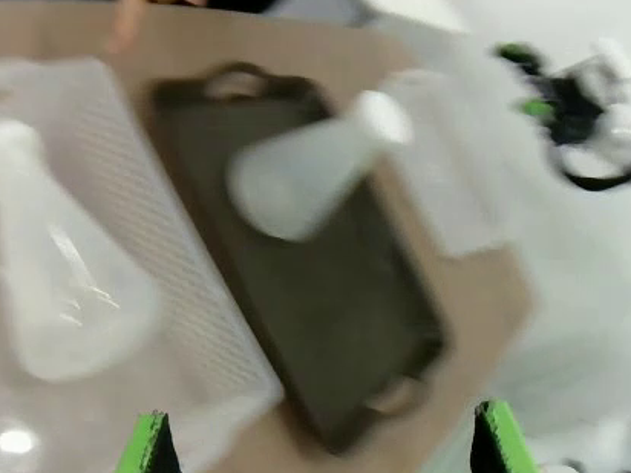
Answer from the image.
- the standing flask near <305, 166> z-depth: 19.8 inches
- sensor-to-point <281, 303> distance: 21.1 inches
- distance camera to point <585, 80>: 25.0 inches
- nearer item, point <140, 153> vs point <619, 268>: point <140, 153>
- deeper of point <189, 60> and point <43, 251>: point <189, 60>
- measured distance the standing flask near <305, 166> to point <619, 268>: 58.3 inches
- range to point <564, 291>: 67.4 inches
- point <585, 80> ↔ point <43, 251> distance: 25.2 inches
